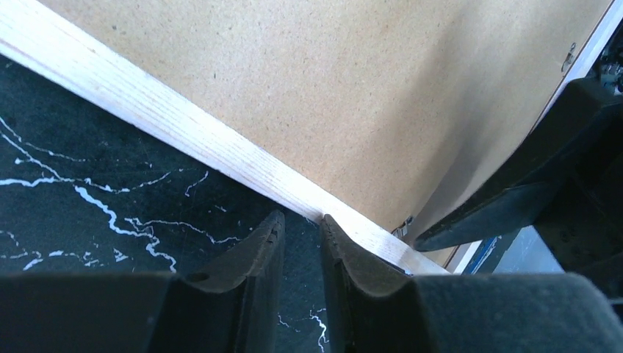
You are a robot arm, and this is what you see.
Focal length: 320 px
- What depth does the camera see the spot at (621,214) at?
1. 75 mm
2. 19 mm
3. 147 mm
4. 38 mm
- 3
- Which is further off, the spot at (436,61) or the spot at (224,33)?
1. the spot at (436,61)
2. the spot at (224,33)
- 1
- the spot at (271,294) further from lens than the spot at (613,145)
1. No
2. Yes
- 1
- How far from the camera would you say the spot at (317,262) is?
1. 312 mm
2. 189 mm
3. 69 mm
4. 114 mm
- 2
